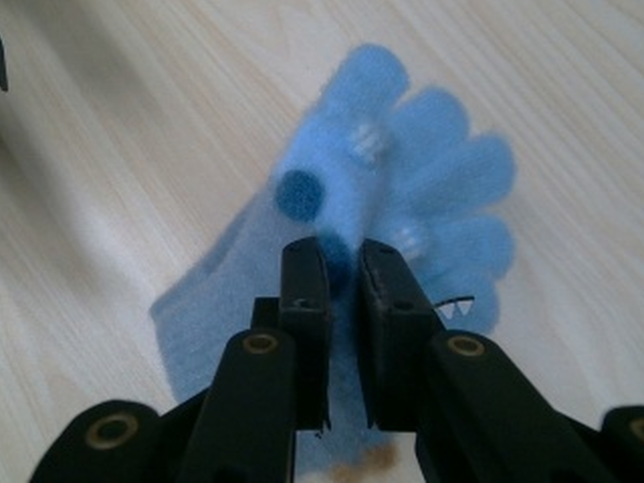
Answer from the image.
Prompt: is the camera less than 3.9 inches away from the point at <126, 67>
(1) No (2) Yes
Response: (1)

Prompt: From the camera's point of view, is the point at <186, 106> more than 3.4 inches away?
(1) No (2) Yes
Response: (2)

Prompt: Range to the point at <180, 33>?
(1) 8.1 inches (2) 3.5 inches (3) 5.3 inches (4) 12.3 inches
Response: (1)

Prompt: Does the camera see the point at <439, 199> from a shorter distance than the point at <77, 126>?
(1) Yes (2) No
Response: (1)

